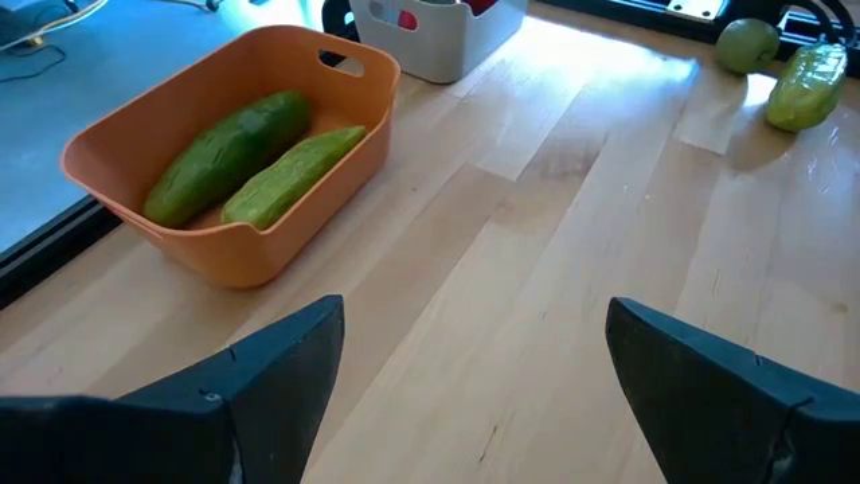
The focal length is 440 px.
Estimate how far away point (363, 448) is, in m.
0.234
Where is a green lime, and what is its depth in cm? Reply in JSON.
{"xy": [747, 42], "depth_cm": 42.2}
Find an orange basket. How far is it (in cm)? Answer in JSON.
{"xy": [117, 156], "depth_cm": 29.4}
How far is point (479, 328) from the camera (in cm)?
27.5
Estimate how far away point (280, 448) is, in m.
0.078
